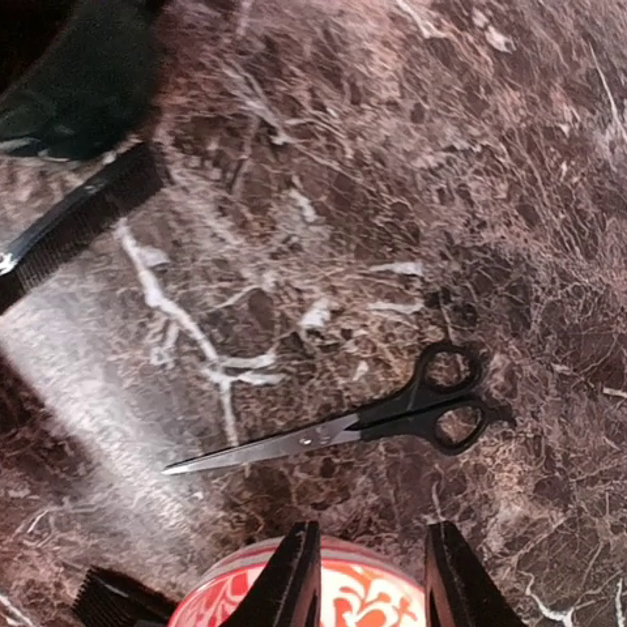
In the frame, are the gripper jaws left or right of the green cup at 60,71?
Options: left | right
right
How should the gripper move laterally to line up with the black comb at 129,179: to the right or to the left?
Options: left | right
left
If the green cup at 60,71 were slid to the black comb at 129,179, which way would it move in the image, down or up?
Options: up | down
down
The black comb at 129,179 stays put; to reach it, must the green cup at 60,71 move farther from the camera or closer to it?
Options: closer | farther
farther
